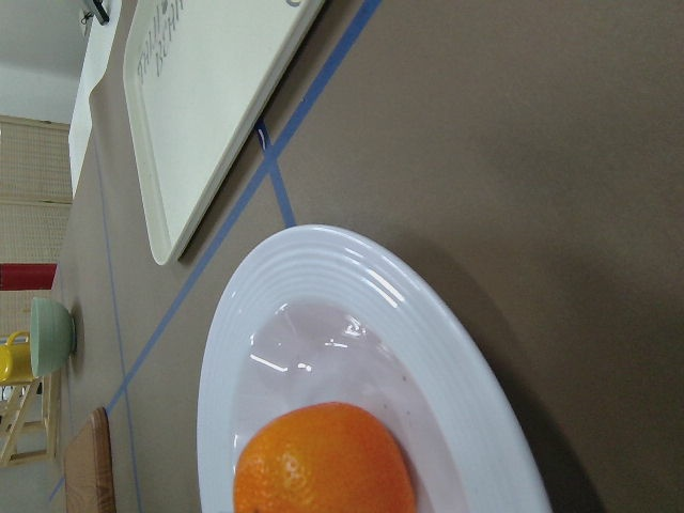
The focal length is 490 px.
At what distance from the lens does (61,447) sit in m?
0.982

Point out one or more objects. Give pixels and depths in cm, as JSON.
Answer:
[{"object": "tray", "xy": [204, 96], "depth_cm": 37.1}, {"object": "plate", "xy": [322, 251], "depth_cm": 18.8}, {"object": "orange", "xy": [326, 461], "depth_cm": 16.9}]

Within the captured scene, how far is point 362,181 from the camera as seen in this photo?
224 mm

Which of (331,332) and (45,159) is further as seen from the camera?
(45,159)

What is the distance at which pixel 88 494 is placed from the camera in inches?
25.88

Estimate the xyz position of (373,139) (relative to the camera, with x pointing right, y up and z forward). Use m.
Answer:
(0.013, 0.051, 0.218)

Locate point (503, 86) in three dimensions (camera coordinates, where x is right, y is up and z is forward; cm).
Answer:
(5.3, 5.6, 16.5)

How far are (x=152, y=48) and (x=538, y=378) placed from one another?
477 mm

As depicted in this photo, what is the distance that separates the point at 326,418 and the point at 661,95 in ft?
0.479

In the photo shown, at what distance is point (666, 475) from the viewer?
0.125 m

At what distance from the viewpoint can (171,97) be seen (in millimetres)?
433

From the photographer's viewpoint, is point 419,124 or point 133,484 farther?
point 133,484

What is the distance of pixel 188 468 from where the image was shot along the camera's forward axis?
0.402 m

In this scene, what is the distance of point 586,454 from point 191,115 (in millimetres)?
358

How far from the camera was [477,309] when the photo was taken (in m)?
0.172

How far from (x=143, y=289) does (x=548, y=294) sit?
44.4 cm

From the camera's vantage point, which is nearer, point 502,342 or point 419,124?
point 502,342

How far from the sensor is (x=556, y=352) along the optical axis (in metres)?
0.149
